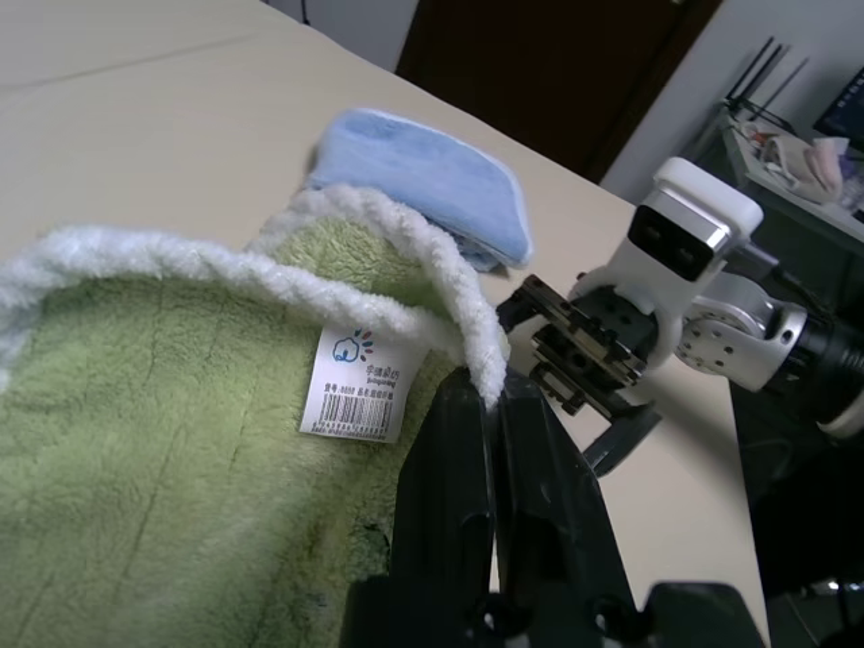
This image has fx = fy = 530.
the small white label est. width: 2.6 cm
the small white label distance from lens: 14.2 cm
